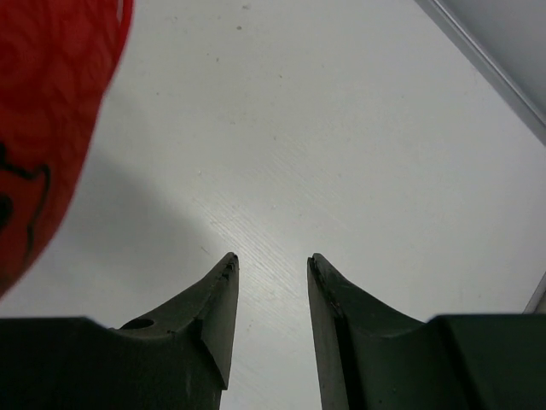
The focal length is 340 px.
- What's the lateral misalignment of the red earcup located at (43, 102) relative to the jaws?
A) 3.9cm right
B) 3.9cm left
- B
